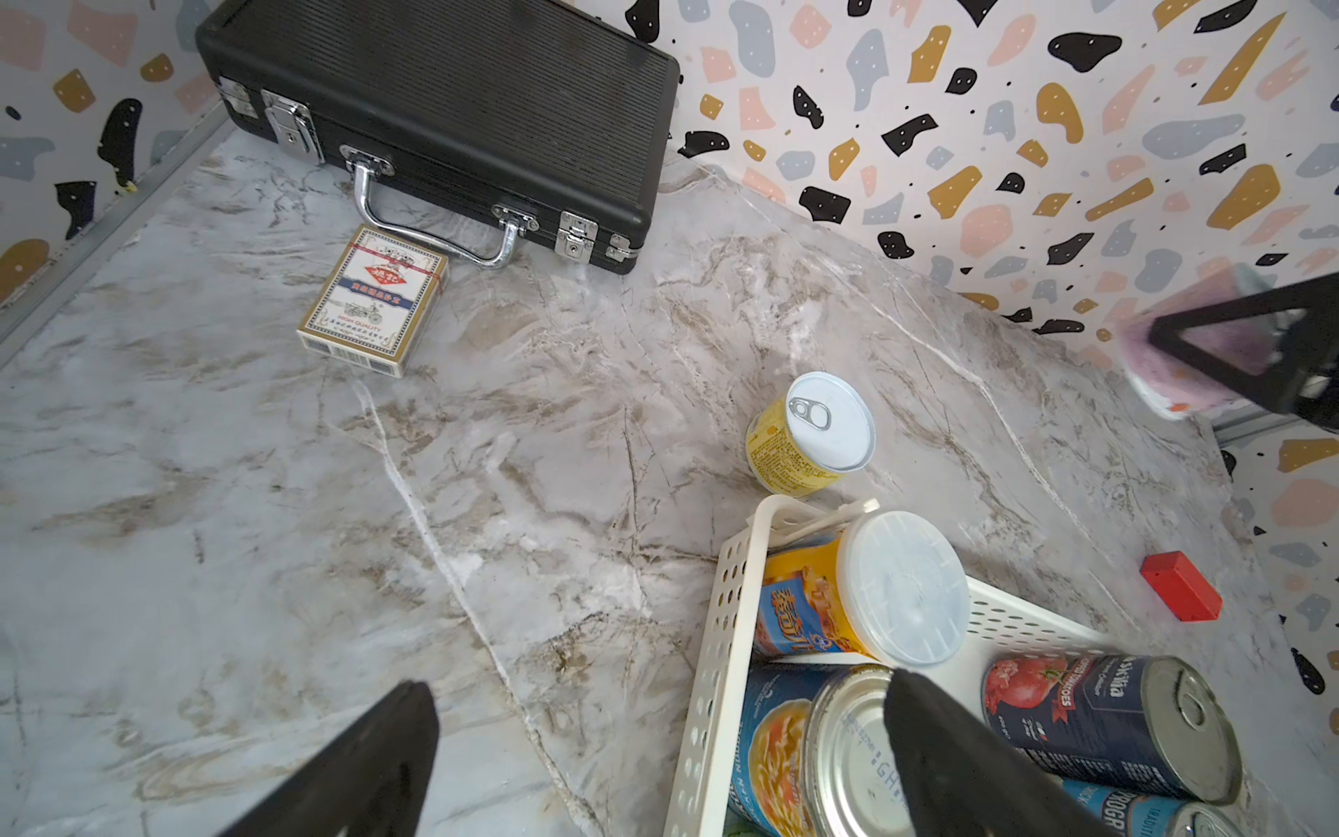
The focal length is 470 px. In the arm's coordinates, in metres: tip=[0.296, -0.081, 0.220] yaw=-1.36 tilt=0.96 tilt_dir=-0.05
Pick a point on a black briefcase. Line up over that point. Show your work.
Black briefcase: at (495, 106)
Going straight down, the gripper lands at: (539, 683)
Gap right in the picture ≈ -0.076 m
Gap up in the picture ≈ 0.353 m
Picture right, in the arm's axes = (cos(yaw), sin(yaw)) = (cos(-1.36), sin(-1.36)) = (0.209, -0.978)
Picture up, in the arm's axes = (-sin(yaw), cos(yaw)) = (0.978, 0.209)
Move = gap right * picture right + gap up * picture up = -0.076 * (0.209, -0.978) + 0.353 * (0.978, 0.209) = (0.329, 0.148) m
Target = tip + move = (0.296, -0.081) + (0.329, 0.148) = (0.625, 0.067) m
Length of the move = sqrt(0.329^2 + 0.148^2) = 0.361 m
Lined up before moving (within 0.02 m)? 0.361 >= 0.02, so no
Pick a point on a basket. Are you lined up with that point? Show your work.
Basket: at (1011, 626)
Going straight down, the gripper lands at: (539, 683)
Gap right in the picture ≈ 0.312 m
Gap up in the picture ≈ 0.031 m
Picture right, in the arm's axes = (cos(yaw), sin(yaw)) = (cos(-1.36), sin(-1.36)) = (0.209, -0.978)
Picture up, in the arm's axes = (-sin(yaw), cos(yaw)) = (0.978, 0.209)
Move = gap right * picture right + gap up * picture up = 0.312 * (0.209, -0.978) + 0.031 * (0.978, 0.209) = (0.096, -0.299) m
Target = tip + move = (0.296, -0.081) + (0.096, -0.299) = (0.392, -0.380) m
Length of the move = sqrt(0.096^2 + (-0.299)^2) = 0.314 m
Lined up (within 0.02 m)? 0.314 >= 0.02, so no
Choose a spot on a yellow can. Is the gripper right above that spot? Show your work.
Yellow can: at (811, 437)
Going straight down, the gripper lands at: (539, 683)
Gap right in the picture ≈ 0.165 m
Gap up in the picture ≈ 0.143 m
Picture right, in the arm's axes = (cos(yaw), sin(yaw)) = (cos(-1.36), sin(-1.36)) = (0.209, -0.978)
Picture up, in the arm's axes = (-sin(yaw), cos(yaw)) = (0.978, 0.209)
Move = gap right * picture right + gap up * picture up = 0.165 * (0.209, -0.978) + 0.143 * (0.978, 0.209) = (0.174, -0.131) m
Target = tip + move = (0.296, -0.081) + (0.174, -0.131) = (0.470, -0.212) m
Length of the move = sqrt(0.174^2 + (-0.131)^2) = 0.218 m
Lined up (within 0.02 m)? 0.218 >= 0.02, so no
